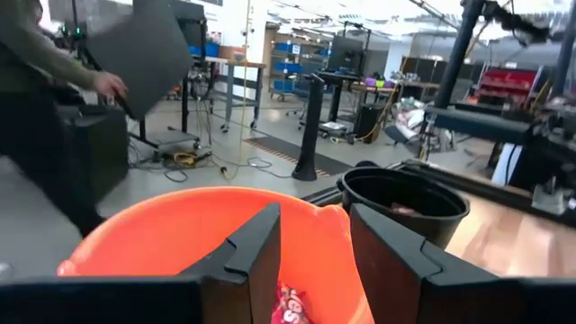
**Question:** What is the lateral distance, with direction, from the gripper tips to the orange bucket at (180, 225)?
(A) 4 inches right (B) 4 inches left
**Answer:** (B)

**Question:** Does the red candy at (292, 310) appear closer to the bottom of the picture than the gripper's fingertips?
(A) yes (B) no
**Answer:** (A)

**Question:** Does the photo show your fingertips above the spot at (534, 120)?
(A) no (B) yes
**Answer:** (A)

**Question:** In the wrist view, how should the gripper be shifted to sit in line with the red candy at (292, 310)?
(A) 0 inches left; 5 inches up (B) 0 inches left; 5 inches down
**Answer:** (B)

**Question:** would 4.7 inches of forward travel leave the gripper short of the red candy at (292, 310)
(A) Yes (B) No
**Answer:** (B)

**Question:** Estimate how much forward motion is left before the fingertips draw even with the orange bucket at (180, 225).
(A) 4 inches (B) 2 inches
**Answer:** (A)

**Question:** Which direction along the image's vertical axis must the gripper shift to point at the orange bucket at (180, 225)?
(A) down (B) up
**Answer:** (A)

